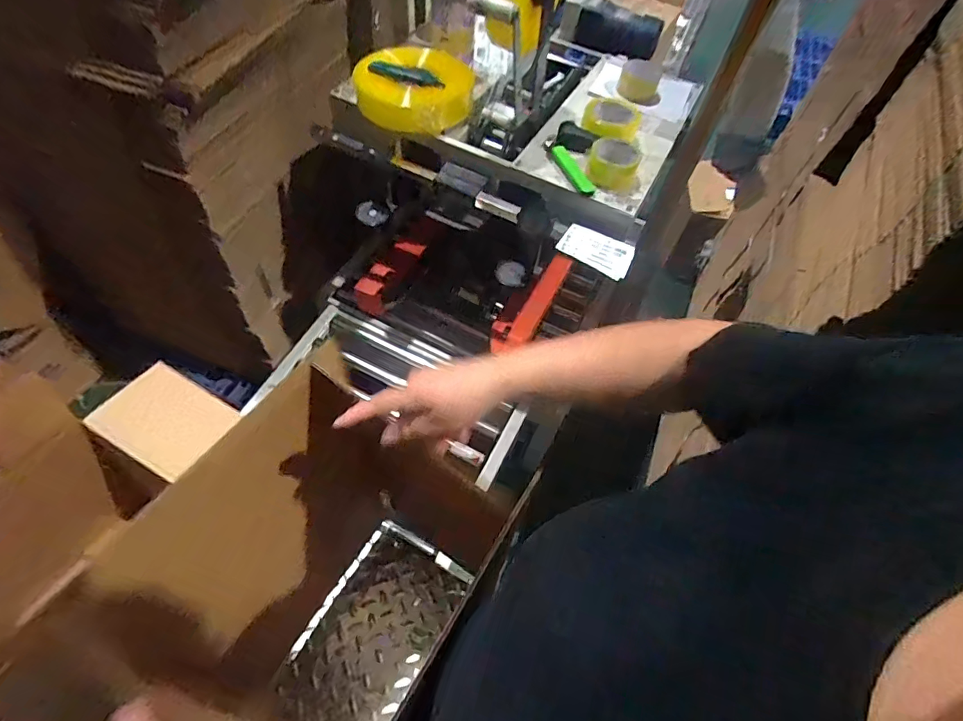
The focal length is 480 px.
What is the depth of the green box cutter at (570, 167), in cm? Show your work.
Opposite edges: (553, 145), (590, 196)
Physical span across the line of sight: about 12.4 cm
Span in pixels = sqrt((590 - 553)^2 + (196 - 145)^2) = 63 px
Depth = focal length * physical span / span in pixels = 480 * 12.4 / 63 = 94.5 cm
